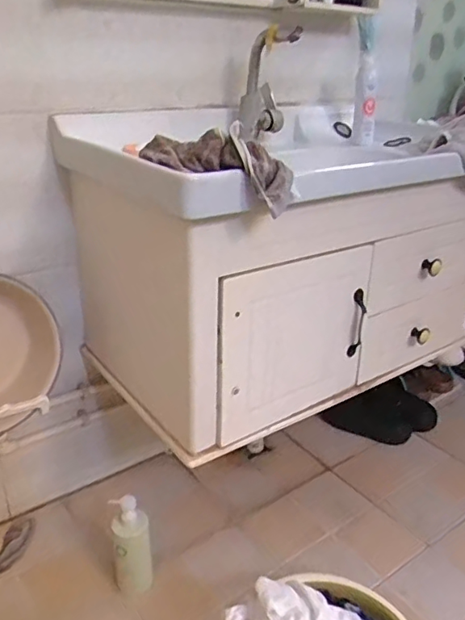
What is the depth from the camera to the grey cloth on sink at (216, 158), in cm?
75.1
